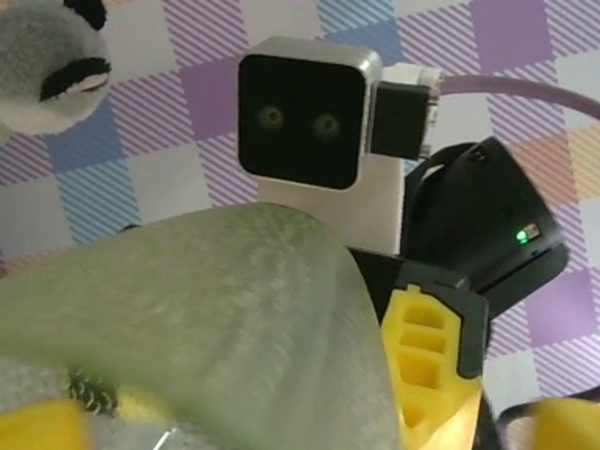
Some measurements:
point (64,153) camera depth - 0.73 metres
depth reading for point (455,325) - 0.16 metres
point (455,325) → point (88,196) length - 0.65 metres
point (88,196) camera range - 0.74 metres
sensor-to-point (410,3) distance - 0.71 metres
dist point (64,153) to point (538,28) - 0.58 metres
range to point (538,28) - 0.72 metres
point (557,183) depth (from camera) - 0.75 metres
